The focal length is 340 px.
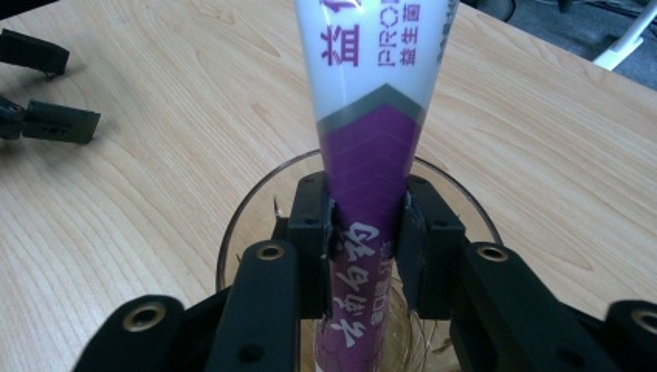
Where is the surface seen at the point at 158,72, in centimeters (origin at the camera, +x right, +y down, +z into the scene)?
(-14.7, -9.9, 29.2)

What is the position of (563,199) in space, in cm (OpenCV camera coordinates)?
(15.4, 0.9, 21.9)

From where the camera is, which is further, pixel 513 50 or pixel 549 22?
pixel 549 22

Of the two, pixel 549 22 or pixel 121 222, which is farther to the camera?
pixel 549 22

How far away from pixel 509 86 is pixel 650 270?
16.2 centimetres

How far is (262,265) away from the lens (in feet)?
0.221

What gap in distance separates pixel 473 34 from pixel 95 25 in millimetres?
371

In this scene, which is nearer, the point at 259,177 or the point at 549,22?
the point at 259,177

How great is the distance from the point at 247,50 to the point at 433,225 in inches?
11.23

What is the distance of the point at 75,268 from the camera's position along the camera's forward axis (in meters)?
0.192

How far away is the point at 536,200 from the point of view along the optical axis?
0.218 meters

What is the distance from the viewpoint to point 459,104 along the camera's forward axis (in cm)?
26.7

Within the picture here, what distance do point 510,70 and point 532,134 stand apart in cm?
7.4

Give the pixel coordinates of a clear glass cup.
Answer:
(240, 225)

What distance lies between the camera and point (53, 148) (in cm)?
24.3

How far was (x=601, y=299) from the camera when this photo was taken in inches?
7.20

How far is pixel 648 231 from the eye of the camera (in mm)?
206

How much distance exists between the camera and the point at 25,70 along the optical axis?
0.292 metres
